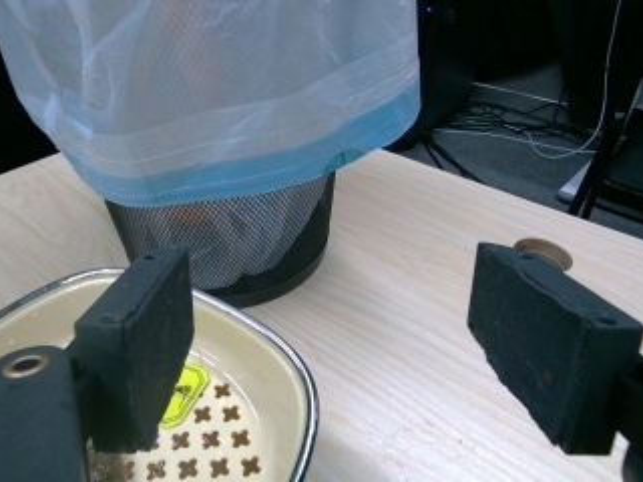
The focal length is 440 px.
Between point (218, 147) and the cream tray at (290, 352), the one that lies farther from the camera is point (218, 147).
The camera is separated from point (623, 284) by 15 in.
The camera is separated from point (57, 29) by 8 in.
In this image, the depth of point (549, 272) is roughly 3 in.
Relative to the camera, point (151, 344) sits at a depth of 3 in.
